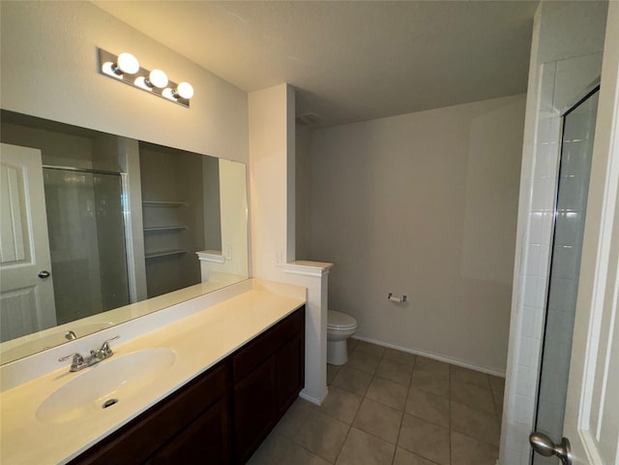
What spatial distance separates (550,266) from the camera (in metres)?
1.19

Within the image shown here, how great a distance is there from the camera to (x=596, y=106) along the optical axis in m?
0.98

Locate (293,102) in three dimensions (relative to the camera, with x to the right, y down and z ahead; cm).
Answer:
(-12, -101, 191)

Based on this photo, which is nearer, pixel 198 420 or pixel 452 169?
pixel 198 420

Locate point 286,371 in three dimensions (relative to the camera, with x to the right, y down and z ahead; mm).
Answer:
(-158, 962, 1710)

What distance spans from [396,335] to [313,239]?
1.40m

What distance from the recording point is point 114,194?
1328mm

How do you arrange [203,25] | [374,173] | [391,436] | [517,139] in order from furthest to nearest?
[374,173], [517,139], [391,436], [203,25]

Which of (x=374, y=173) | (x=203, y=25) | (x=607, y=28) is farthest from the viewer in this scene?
(x=374, y=173)

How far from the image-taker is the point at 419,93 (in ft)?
6.49

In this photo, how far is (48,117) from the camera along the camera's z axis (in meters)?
1.06

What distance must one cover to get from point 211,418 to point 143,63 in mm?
1844

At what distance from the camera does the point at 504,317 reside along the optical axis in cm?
216

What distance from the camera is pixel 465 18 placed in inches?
48.1

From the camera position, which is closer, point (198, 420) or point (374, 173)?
point (198, 420)

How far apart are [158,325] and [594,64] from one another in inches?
98.7

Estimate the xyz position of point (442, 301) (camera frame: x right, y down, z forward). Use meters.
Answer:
(1.29, 0.67, 2.40)

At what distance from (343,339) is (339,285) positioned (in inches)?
26.7

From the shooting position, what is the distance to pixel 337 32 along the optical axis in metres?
1.31

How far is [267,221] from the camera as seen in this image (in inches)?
78.9

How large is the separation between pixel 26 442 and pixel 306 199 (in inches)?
101

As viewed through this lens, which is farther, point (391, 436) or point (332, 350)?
point (332, 350)

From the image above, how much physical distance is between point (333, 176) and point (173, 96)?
1753mm
